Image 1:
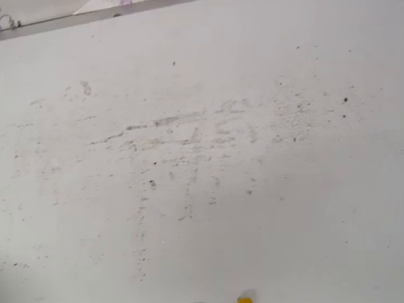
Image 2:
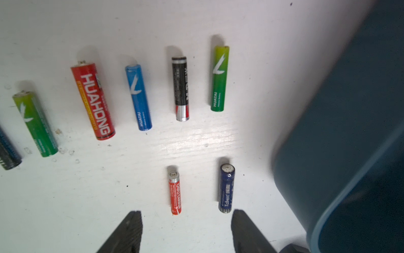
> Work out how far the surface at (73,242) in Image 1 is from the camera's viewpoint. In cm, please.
27.8 cm
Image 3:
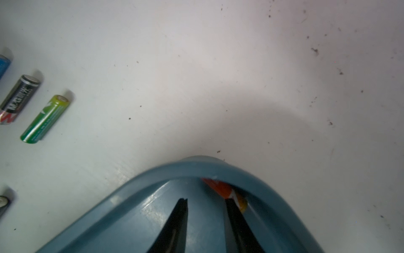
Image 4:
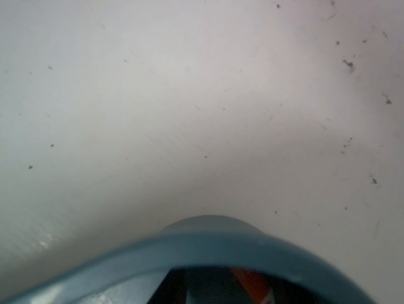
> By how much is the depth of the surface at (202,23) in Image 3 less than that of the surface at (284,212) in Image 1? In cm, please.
18.2 cm
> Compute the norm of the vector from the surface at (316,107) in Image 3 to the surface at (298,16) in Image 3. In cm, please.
7.3 cm
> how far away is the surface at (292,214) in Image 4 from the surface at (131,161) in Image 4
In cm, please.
8.3 cm
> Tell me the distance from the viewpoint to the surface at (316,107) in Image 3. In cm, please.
11.9 cm
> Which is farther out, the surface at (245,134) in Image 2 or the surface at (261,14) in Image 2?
the surface at (245,134) in Image 2
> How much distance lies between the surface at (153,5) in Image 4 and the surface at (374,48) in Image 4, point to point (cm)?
11.6 cm
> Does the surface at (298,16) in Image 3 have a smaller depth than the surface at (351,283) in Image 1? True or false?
true
